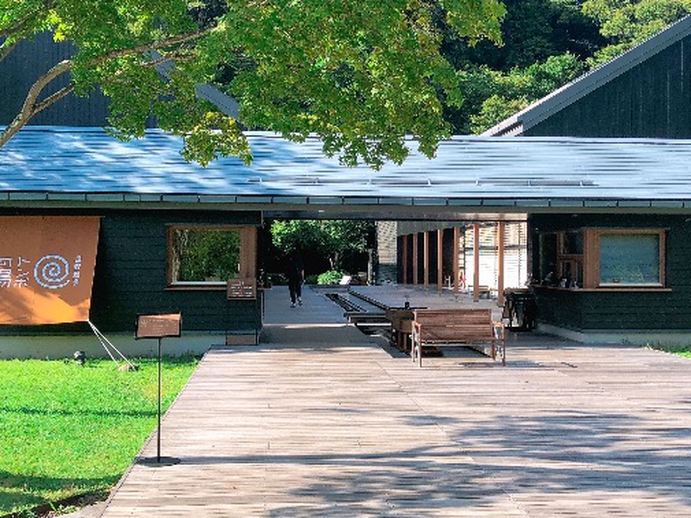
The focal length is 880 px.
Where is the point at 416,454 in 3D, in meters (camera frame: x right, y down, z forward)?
(0.60, 1.66, 7.43)

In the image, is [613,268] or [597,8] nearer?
[613,268]

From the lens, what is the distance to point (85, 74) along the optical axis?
8.00 meters

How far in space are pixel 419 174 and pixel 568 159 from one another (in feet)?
11.4

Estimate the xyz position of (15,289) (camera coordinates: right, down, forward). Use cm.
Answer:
(-579, 53, 1568)

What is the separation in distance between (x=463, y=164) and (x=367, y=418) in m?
9.85

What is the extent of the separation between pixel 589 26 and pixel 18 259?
44.3 metres

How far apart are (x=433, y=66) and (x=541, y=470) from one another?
3759 mm

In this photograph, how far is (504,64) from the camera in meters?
51.6

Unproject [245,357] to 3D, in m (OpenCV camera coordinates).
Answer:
(-1.60, 1.58, 14.14)

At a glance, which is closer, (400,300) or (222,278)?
(222,278)

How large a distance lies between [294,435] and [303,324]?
12524 millimetres

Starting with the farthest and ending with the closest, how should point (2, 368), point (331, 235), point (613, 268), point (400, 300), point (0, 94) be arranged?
point (331, 235) > point (400, 300) > point (0, 94) > point (613, 268) > point (2, 368)

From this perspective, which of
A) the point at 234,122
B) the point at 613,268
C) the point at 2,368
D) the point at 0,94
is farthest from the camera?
the point at 0,94

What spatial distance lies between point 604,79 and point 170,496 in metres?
17.6

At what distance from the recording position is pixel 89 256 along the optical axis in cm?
1586

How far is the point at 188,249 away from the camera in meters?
16.5

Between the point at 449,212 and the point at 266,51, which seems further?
the point at 449,212

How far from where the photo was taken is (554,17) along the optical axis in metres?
52.4

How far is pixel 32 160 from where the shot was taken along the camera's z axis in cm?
1696

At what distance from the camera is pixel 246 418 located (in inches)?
355

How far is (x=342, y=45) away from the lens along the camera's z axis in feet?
27.8

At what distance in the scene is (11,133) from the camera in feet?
26.8
